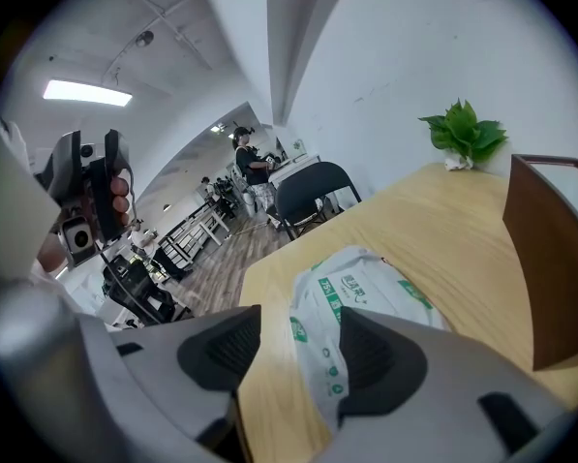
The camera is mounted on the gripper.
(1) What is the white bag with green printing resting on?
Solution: The wooden table.
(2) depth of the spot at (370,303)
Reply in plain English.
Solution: The distance from the camera to the spot at (370,303) is 4.4 inches.
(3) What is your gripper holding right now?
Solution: Nothing.
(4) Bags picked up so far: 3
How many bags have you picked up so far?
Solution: I have picked up 3 bags so far.
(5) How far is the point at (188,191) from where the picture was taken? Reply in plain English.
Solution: From the viewpoint of this photo, the point at (188,191) is 172.7 inches away.
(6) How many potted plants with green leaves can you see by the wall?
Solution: There is one green plant by the wall.
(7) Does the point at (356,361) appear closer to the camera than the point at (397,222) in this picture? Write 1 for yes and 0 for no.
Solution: 1
